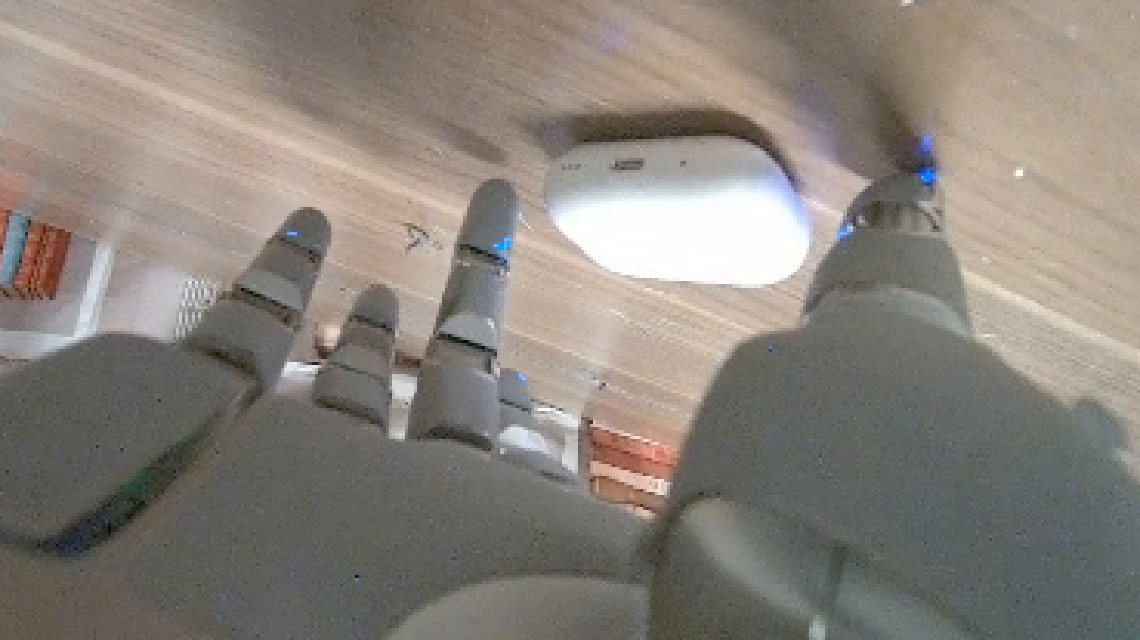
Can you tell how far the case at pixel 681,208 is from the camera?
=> 0.149 m.
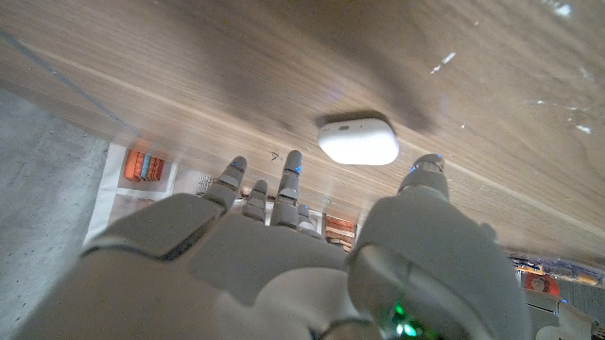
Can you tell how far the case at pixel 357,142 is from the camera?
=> 0.151 m.
